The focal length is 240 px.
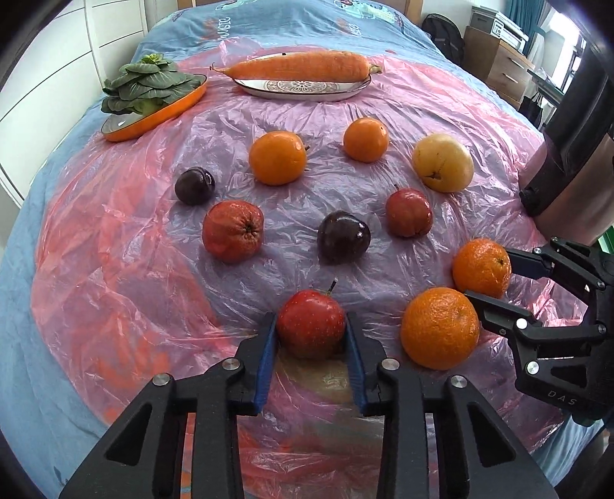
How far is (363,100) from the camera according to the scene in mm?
228

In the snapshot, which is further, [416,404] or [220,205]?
[220,205]

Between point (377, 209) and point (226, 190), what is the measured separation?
4.11 inches

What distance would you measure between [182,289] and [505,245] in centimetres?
23.2

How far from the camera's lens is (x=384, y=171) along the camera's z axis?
0.17 m

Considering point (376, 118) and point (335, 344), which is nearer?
point (335, 344)

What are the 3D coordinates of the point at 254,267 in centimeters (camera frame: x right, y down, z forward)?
(-2.9, 0.5, 12.5)

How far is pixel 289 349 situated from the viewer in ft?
0.34

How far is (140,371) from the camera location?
0.281ft

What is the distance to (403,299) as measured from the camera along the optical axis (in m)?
0.12

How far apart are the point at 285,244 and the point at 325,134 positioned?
0.12 m

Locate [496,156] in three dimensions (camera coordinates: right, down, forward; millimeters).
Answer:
(218, -118, 188)

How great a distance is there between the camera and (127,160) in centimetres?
15.8

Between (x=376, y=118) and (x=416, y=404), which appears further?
(x=376, y=118)

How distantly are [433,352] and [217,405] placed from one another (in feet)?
0.31

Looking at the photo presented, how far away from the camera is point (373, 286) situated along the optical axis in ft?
0.42

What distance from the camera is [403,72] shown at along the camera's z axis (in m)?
0.30
